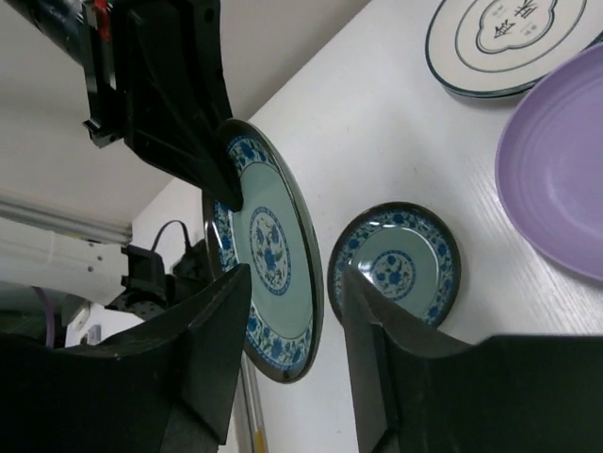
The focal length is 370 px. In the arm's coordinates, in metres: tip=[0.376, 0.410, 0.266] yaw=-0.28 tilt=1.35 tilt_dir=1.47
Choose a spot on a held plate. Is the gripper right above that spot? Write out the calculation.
Held plate: at (268, 251)
Going straight down, the gripper lands at: (319, 280)
Offset right in the image: about -0.061 m
Offset up in the image: about 0.035 m
Image right, in the arm's axes = (cos(yaw), sin(yaw)) = (cos(-0.28), sin(-0.28)) = (0.961, -0.276)
Image up, in the arm's axes = (-sin(yaw), cos(yaw)) = (0.276, 0.961)
Move = offset right * image right + offset up * image up = -0.061 * (0.961, -0.276) + 0.035 * (0.276, 0.961) = (-0.049, 0.050) m
Goal = tip + move = (0.376, 0.410) + (-0.049, 0.050) = (0.327, 0.460) m
Distance to move = sqrt((-0.049)^2 + 0.050^2) = 0.070 m
Lined up (within 0.02 m)? 0.070 >= 0.02, so no
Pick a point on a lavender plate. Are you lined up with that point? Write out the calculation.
Lavender plate: at (556, 160)
Going straight down, the gripper lands at: (319, 280)
Offset right in the image: about 0.092 m
Offset up in the image: about 0.131 m
Image right, in the arm's axes = (cos(yaw), sin(yaw)) = (cos(-0.28), sin(-0.28)) = (0.961, -0.276)
Image up, in the arm's axes = (-sin(yaw), cos(yaw)) = (0.276, 0.961)
Move = offset right * image right + offset up * image up = 0.092 * (0.961, -0.276) + 0.131 * (0.276, 0.961) = (0.125, 0.100) m
Goal = tip + move = (0.376, 0.410) + (0.125, 0.100) = (0.501, 0.510) m
Distance to move = sqrt(0.125^2 + 0.100^2) = 0.160 m
Lined up (within 0.02 m)? 0.160 >= 0.02, so no
